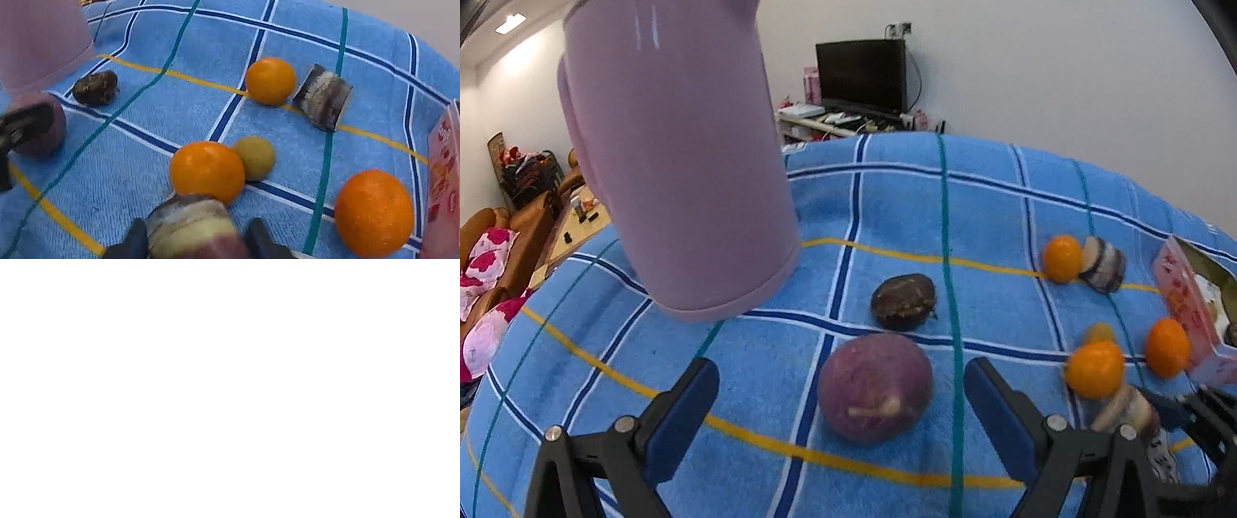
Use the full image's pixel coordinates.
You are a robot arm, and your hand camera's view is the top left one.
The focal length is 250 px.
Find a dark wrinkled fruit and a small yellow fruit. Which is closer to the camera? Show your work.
Dark wrinkled fruit: pixel (95, 87), depth ≈ 18.0 cm
Small yellow fruit: pixel (254, 157), depth ≈ 13.3 cm
Depths: 13.3 < 18.0
Closer to the camera: small yellow fruit
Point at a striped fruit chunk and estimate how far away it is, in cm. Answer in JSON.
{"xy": [199, 250], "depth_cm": 8.7}
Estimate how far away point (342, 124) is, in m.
0.17
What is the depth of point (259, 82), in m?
0.17
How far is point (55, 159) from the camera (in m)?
0.16
